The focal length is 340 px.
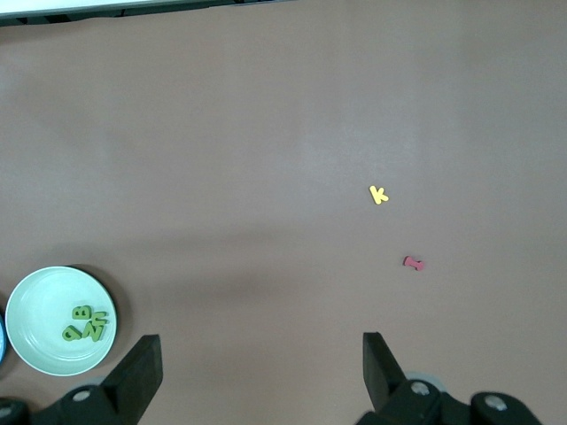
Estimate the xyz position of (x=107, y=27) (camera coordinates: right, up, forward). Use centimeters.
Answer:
(-31.1, 32.6, 59.3)

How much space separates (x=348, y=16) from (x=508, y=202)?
422mm

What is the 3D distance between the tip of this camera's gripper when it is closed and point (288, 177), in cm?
45.4

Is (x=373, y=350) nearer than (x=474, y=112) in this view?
Yes

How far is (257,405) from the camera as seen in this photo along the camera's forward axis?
0.63 m

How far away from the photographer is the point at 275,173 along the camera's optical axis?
60.0 cm

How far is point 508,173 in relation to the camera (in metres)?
0.59

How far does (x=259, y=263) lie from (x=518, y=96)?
1.740ft

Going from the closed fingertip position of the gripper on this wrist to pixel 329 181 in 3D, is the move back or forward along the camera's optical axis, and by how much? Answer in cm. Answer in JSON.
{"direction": "forward", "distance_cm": 43.4}

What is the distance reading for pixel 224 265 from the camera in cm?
61.4

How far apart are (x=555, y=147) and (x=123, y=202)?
0.76 metres

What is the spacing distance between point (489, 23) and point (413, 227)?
14.47 inches

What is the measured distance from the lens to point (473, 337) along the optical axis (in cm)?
60.8

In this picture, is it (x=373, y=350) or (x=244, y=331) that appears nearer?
(x=373, y=350)

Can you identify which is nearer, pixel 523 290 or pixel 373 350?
pixel 373 350

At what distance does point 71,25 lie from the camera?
595 millimetres

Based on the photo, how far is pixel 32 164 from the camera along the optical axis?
0.61m

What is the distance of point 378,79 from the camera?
1.918 feet

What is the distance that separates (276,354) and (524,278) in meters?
0.46

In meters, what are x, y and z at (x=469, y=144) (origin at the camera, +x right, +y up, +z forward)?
(0.318, 0.119, 0.587)

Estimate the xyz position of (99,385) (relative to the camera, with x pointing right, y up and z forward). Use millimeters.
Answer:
(-63, -58, 114)

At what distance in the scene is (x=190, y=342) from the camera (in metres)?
0.62

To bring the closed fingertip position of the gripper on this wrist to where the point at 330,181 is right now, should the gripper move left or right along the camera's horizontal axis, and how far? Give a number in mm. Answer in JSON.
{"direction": "right", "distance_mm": 89}

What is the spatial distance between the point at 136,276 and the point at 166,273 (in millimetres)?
55

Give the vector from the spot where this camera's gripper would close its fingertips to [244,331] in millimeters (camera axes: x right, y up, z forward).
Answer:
(-64, -154, 457)
